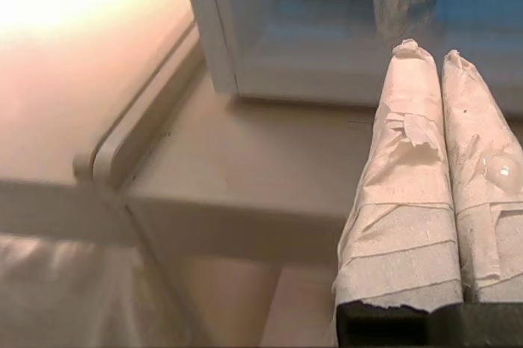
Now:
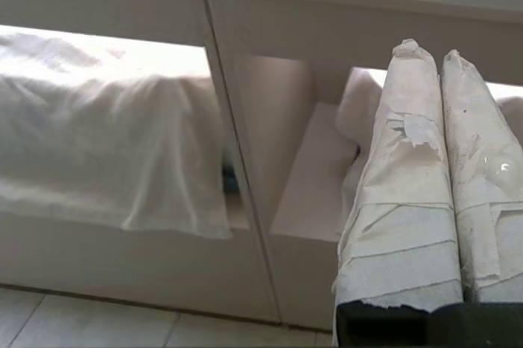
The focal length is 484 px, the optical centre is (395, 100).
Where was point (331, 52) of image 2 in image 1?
[293, 259]
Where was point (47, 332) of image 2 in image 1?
out of view
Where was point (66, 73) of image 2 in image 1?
hidden
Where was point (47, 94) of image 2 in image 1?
out of view
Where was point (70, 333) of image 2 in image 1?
out of view
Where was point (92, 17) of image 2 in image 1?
out of view
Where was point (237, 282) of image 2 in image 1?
out of view
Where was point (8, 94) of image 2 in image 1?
out of view
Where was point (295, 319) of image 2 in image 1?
out of view
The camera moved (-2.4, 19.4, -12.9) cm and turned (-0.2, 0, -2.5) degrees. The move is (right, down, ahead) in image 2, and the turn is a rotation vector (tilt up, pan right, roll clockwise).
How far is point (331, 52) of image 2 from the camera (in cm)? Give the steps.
In image 1: (293, 259)
Lens distortion: small
Without the rotation = (293, 259) rotated by (0.2, 0, 2.5) degrees = (286, 253)
Disparity in y = 253 - 52 = 201 px
Pixels from centre = 253 - 100 = 153 px
Depth = (focal length * move down - pixels from centre * move ahead) / disparity = (484 * 19.4 - 153 * (-12.9)) / 201 = (9389.6 - (-1973.7)) / 201 = 11363.3 / 201 = 56.5 cm
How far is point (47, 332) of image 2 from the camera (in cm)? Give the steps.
In image 1: out of view, so can't triangulate
Depth ≈ 108.8 cm
